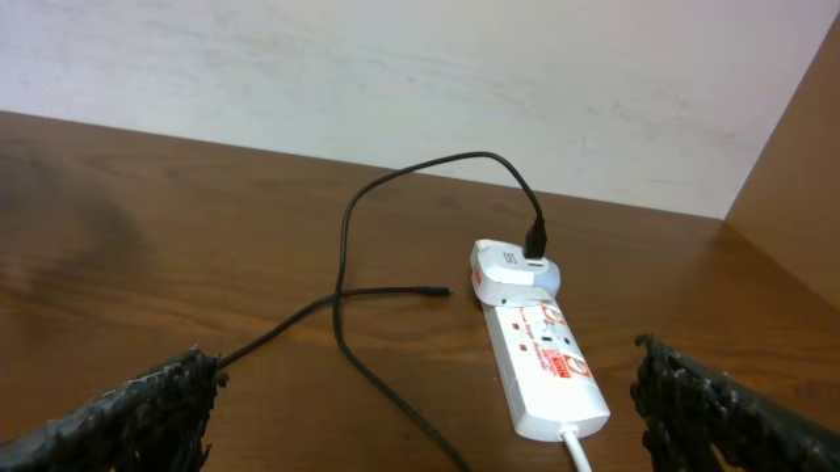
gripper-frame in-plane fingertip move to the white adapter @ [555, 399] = right by 9.0cm and down by 14.1cm
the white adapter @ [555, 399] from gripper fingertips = 21.6cm
